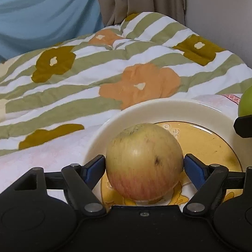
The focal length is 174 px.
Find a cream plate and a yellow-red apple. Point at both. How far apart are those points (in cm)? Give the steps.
Cream plate: pixel (154, 108), depth ≈ 22.5 cm
Yellow-red apple: pixel (144, 161), depth ≈ 12.4 cm
Difference across the image ≈ 4.6 cm
Depth difference = 22.5 - 12.4 = 10.1 cm
Distance = √(difference across the image² + depth difference²) = √(4.6² + 10.1²) = 11.1 cm
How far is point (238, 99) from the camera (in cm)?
25.9
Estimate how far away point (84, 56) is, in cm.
67.8
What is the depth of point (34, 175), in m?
0.081
